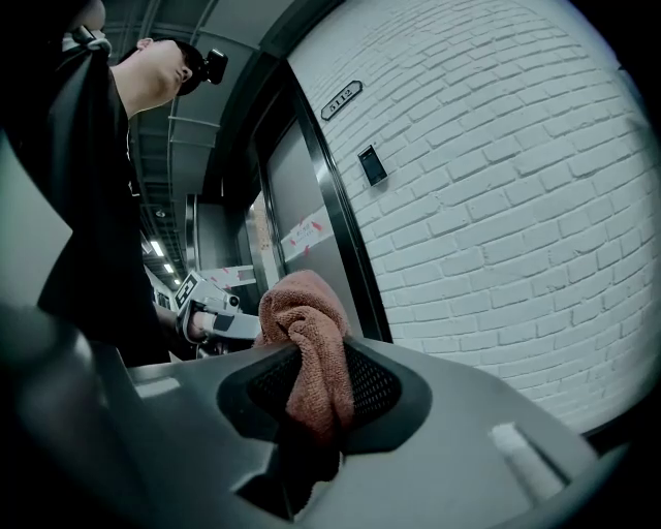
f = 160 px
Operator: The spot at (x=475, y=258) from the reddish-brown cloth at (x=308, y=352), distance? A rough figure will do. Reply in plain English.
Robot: Somewhere around 49 cm.
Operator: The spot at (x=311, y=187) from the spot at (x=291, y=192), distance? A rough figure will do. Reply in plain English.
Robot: Somewhere around 26 cm.
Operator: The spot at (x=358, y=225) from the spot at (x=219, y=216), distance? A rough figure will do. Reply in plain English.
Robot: Somewhere around 215 cm.
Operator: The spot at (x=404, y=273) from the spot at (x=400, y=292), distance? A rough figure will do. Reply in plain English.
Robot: Somewhere around 7 cm.
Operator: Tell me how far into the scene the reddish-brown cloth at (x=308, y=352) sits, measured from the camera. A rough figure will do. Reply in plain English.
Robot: Estimated at 9 cm.
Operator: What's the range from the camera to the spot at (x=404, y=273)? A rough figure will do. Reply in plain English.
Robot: 49 cm from the camera.
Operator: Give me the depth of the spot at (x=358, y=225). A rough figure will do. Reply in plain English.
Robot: It's about 60 cm away.
